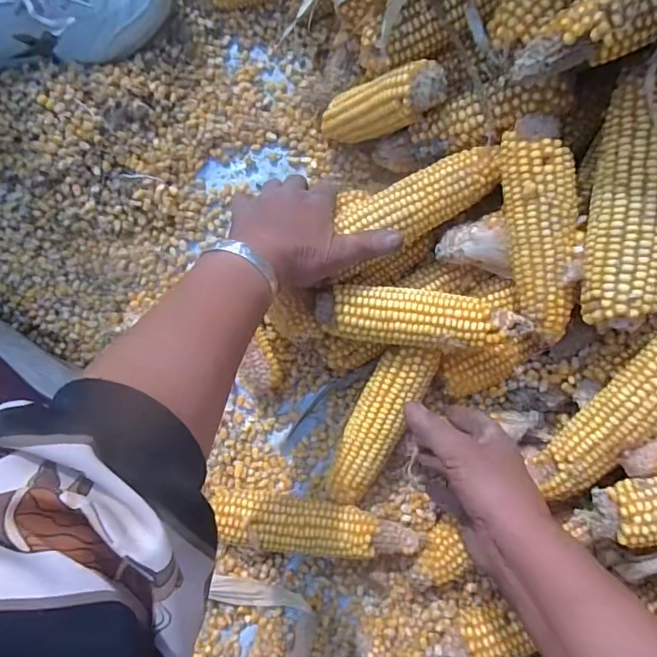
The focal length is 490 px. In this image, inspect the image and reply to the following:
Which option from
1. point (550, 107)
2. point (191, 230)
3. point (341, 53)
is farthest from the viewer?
point (191, 230)

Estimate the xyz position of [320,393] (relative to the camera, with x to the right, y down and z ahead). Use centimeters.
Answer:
(-0.8, 6.4, 48.7)

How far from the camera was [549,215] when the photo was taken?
0.358 metres

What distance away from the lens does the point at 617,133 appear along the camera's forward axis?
337mm

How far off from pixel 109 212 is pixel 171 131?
107mm

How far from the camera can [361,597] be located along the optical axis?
472 mm

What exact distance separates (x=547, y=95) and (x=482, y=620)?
433 millimetres

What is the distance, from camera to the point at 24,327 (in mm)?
482

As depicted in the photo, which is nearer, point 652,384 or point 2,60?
point 652,384

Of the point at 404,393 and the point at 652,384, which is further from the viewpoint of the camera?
the point at 404,393

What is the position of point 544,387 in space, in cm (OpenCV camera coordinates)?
(19.0, 5.2, 43.6)

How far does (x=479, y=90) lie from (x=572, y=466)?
30.1cm

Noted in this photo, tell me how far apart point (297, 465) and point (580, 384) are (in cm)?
26.9

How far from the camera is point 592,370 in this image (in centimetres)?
41.0

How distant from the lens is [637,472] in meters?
0.357

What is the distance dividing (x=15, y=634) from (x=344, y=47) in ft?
1.596

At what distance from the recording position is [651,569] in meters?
0.349

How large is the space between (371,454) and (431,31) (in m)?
0.345

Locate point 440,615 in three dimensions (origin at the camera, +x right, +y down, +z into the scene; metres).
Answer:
(0.104, 0.266, 0.460)

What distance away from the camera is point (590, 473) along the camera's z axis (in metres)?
0.378

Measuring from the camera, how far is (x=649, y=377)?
1.140 feet

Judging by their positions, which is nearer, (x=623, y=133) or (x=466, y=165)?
(x=623, y=133)

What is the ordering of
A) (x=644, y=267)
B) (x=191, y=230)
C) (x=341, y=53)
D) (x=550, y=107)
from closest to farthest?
1. (x=644, y=267)
2. (x=550, y=107)
3. (x=341, y=53)
4. (x=191, y=230)
